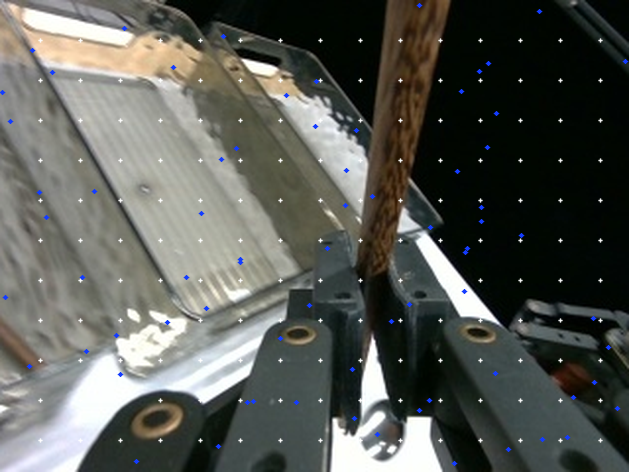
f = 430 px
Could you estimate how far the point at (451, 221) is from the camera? 123.9 cm.
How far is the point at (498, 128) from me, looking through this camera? 110.9 cm.
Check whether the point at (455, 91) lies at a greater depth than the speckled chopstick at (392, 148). Yes.
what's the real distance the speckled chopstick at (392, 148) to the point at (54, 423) 21.6 cm.
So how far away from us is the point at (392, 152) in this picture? 7.1 cm.
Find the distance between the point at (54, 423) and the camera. 20.3 cm.
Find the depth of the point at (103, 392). 22.4 cm.
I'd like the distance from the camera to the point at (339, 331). 7.7 cm.
